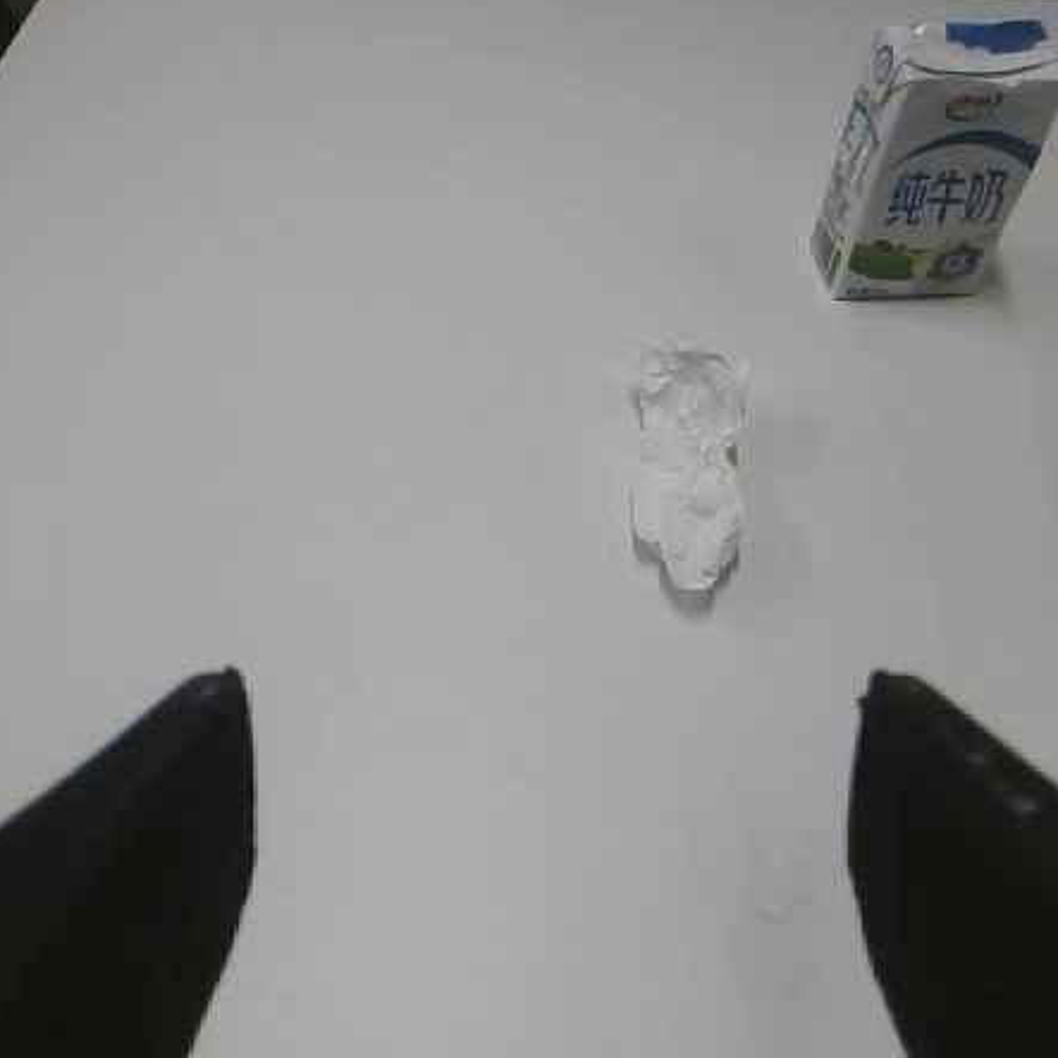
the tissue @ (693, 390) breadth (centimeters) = 3.4
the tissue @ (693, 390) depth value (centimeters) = 42.0
